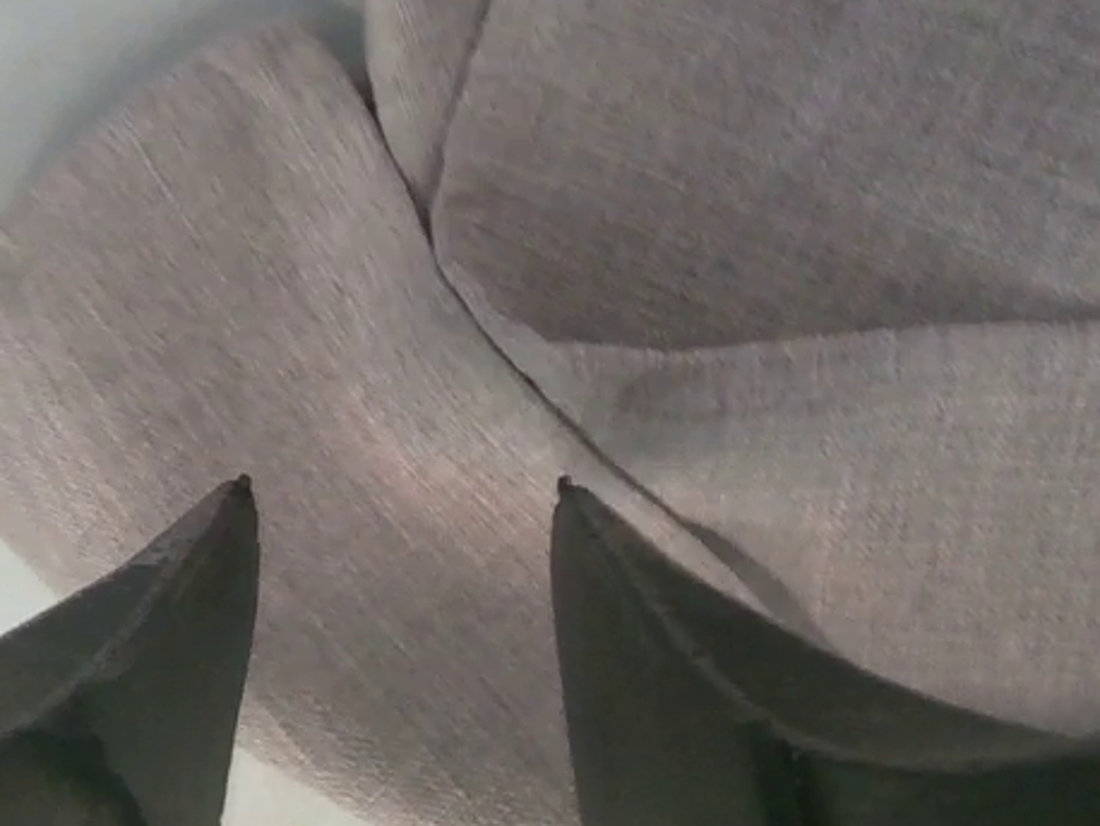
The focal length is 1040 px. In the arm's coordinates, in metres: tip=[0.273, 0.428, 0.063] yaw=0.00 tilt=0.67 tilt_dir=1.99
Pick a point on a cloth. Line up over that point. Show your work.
Cloth: pixel (810, 231)
Spot straight below the gripper: (476, 417)
Offset right in the picture ≈ 0.054 m
Offset up in the picture ≈ 0.036 m
Picture right, in the arm's axes = (cos(yaw), sin(yaw)) = (cos(0.00), sin(0.00)) = (1.000, 0.000)
Picture up, in the arm's axes = (-sin(yaw), cos(yaw)) = (0.000, 1.000)
Move = offset right × picture right + offset up × picture up = 0.054 × (1.000, 0.000) + 0.036 × (0.000, 1.000) = (0.054, 0.036) m
New position = tip + move = (0.273, 0.428) + (0.054, 0.036) = (0.327, 0.464) m
Length of the move = √(0.054² + 0.036²) = 0.065 m
Already lined up (within 0.02 m)? 0.065 ≥ 0.02, so no
